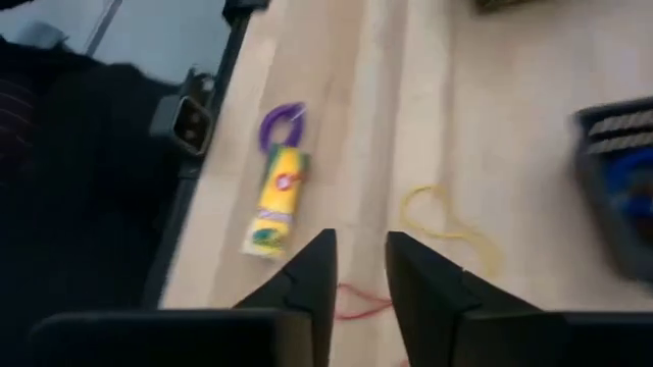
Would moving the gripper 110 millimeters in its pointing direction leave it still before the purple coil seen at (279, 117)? Yep
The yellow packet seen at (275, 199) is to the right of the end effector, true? Nope
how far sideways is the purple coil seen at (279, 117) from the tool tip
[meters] 0.058 meters left
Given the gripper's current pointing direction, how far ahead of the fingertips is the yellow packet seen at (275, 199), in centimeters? 14.2 centimeters
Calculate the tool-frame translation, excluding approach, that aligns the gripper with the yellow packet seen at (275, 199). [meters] 0.052 meters left, then 0.045 meters down
